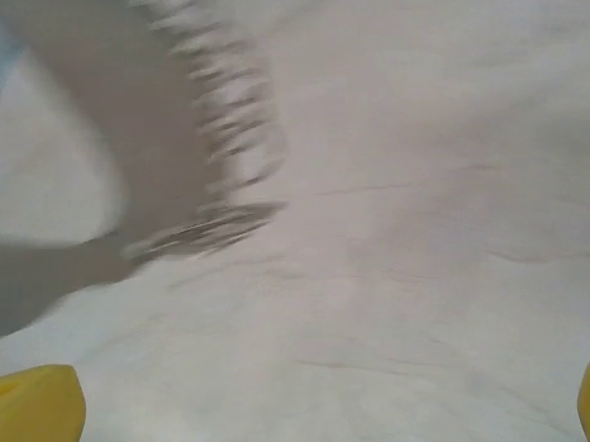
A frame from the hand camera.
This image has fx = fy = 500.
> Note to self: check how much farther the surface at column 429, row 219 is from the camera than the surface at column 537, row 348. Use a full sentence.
The surface at column 429, row 219 is more remote from the camera than the surface at column 537, row 348 by 4.5 cm.
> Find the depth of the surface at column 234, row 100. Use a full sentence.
The distance from the camera to the surface at column 234, row 100 is 37.3 cm.
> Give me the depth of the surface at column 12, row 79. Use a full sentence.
The depth of the surface at column 12, row 79 is 61.2 cm.
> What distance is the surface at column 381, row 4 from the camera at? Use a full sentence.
The z-distance from the camera to the surface at column 381, row 4 is 32.0 cm.
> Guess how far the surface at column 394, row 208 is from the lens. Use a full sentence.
The surface at column 394, row 208 has a depth from the camera of 27.3 cm.
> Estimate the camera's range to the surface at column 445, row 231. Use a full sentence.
The surface at column 445, row 231 sits 25.4 cm from the camera.
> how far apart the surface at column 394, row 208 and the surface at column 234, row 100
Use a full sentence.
The straight-line distance between the surface at column 394, row 208 and the surface at column 234, row 100 is 16.4 cm.
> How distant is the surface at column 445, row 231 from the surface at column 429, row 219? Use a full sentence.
The actual distance between the surface at column 429, row 219 and the surface at column 445, row 231 is close to 1.1 cm.
